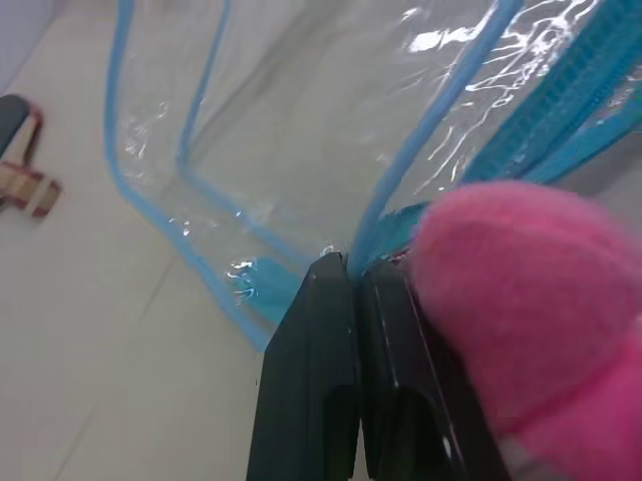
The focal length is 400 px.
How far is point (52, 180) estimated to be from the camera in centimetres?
32.6

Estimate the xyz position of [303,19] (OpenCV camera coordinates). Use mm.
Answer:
(-10, -133, 233)

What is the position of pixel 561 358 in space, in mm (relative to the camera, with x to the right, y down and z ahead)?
(36, 17, 58)

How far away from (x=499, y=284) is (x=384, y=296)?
0.70 inches

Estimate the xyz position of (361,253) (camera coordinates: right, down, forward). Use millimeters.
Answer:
(9, 2, 86)

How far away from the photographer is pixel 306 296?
70 millimetres

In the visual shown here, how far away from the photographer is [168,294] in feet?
0.672

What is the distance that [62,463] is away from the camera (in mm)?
208

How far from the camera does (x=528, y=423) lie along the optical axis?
5.9 cm

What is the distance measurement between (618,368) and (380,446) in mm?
36

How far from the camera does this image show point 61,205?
0.314 meters

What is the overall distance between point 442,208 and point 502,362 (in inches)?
1.01

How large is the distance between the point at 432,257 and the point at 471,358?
17 millimetres

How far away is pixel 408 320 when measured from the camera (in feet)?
0.201

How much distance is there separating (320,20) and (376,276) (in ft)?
0.671

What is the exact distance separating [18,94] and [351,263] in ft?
1.598

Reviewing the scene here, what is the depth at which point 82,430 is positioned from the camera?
209 millimetres

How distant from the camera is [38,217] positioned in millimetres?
332
